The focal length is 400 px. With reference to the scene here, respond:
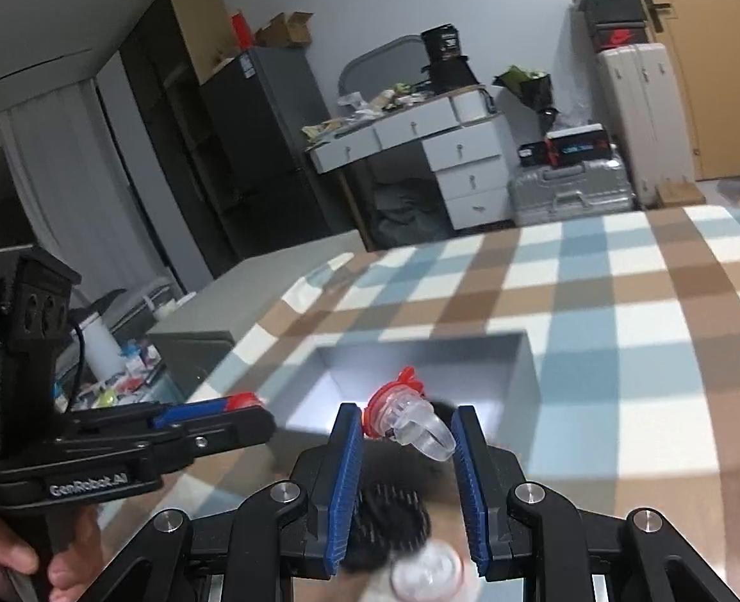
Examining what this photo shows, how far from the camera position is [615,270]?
36.6 cm

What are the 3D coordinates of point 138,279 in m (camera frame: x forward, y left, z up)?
(3.071, 2.056, 0.205)

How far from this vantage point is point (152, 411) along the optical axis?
0.196 meters

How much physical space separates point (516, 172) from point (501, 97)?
0.608 metres

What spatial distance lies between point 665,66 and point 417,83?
1.253 metres

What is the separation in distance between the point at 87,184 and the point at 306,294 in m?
3.261

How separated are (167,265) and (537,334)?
11.281ft

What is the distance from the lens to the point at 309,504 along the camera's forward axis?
75 mm

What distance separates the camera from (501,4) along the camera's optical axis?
1.518m

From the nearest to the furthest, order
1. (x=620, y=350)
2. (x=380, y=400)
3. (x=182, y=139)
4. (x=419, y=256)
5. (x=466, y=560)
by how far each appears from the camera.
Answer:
(x=380, y=400), (x=466, y=560), (x=620, y=350), (x=419, y=256), (x=182, y=139)

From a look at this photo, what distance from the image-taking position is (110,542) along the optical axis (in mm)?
281

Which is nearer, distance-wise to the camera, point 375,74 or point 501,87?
point 501,87

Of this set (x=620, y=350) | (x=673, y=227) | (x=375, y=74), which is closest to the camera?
(x=620, y=350)

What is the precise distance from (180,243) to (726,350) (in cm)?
334.9

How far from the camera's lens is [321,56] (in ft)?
6.918

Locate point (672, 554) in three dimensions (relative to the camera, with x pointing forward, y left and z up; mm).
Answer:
(45, -55, -47)

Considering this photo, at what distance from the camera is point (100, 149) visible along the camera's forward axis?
271.9 centimetres

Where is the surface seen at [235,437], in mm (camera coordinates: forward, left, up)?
(165, 62, -61)

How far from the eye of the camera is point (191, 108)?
7.375 feet

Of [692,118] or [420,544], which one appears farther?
[692,118]

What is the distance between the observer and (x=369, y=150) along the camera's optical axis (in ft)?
5.996

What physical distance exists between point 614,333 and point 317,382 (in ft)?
0.844

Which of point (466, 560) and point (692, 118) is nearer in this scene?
point (466, 560)
